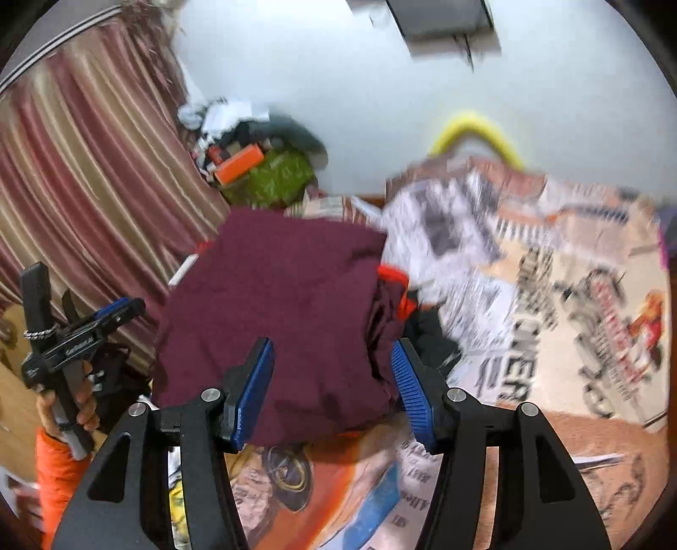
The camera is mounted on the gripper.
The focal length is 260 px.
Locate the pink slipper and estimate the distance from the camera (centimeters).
This image doesn't seem to have a pink slipper in it.

Camera distance of the maroon garment at (279,322) (centimeters)? No need to be exact.
The distance from the camera to the maroon garment at (279,322) comes out to 22 centimetres.

Estimate how far from the lens the newspaper-print bedspread at (529,330) is. Report lengths in centimeters. No need to be exact.
In camera coordinates, the newspaper-print bedspread at (529,330) has a depth of 27 centimetres.

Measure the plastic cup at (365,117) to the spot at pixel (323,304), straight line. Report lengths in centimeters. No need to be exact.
I don't see the plastic cup anywhere in the frame.

